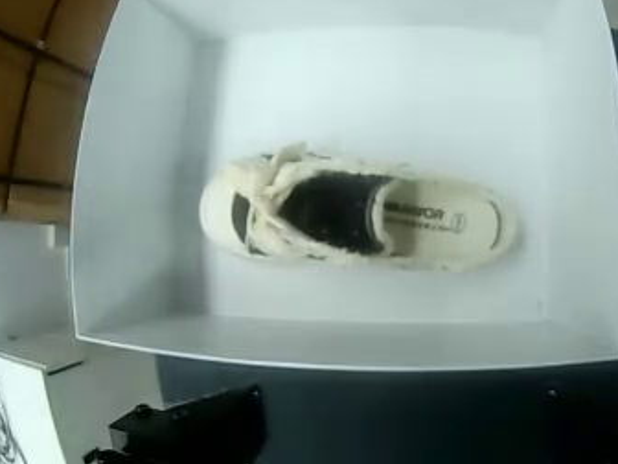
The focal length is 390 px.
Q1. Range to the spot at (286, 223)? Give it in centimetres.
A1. 28.1 cm

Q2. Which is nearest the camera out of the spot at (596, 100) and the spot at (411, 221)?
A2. the spot at (596, 100)

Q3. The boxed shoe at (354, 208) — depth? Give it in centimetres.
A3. 27.2 cm

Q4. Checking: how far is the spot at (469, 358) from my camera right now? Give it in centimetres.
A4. 21.3 cm

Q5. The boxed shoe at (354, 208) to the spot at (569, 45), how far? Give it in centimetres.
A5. 22.2 cm

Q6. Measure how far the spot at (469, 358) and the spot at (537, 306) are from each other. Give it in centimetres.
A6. 14.0 cm

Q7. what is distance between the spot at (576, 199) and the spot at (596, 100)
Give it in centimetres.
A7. 8.1 cm

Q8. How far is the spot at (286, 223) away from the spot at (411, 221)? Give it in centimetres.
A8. 10.3 cm

